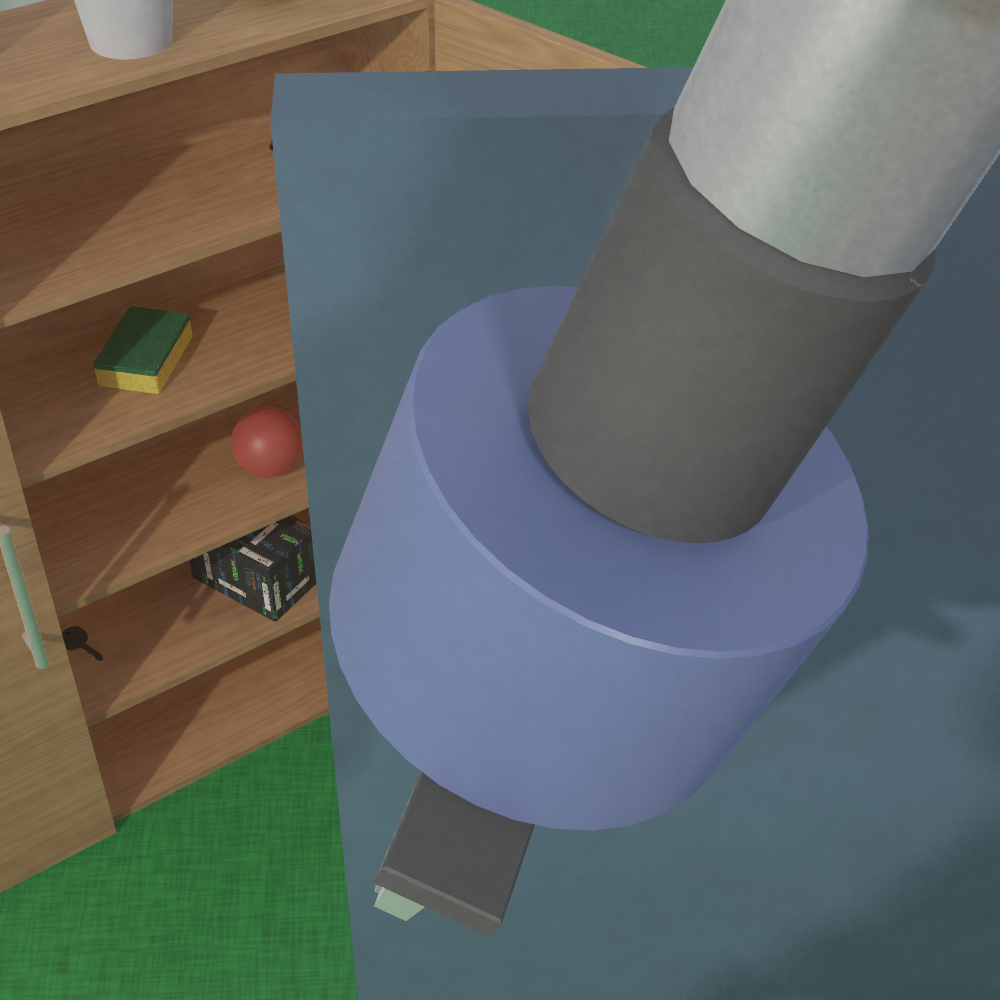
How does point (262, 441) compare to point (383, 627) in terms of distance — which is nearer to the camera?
point (383, 627)

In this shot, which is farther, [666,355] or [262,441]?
[262,441]

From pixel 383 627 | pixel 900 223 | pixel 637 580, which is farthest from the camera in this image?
pixel 383 627

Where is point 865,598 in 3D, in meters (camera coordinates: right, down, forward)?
(0.098, 0.026, 0.402)

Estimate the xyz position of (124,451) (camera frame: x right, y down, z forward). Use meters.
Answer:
(-0.365, -0.047, 1.458)

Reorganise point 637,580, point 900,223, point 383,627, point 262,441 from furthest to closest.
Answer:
point 262,441 > point 383,627 > point 637,580 > point 900,223

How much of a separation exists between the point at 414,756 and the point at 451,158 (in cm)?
12.3

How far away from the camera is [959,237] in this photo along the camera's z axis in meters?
0.325

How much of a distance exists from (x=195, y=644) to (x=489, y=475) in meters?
1.305

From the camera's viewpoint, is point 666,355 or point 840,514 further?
point 840,514

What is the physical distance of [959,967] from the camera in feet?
1.770

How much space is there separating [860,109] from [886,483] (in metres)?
0.207

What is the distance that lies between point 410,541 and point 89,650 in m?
1.313

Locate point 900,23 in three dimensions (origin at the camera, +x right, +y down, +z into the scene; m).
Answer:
(0.046, -0.054, 0.171)

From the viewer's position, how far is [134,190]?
4.090 ft

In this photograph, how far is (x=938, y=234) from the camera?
0.198 metres

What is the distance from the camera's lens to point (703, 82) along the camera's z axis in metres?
0.195

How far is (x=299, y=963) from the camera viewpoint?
1417 millimetres

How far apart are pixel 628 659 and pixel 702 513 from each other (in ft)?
0.082

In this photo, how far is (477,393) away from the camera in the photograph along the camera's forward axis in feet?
0.799

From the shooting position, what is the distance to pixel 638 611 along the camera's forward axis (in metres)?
0.223

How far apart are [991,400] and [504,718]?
0.176m

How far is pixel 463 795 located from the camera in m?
0.255
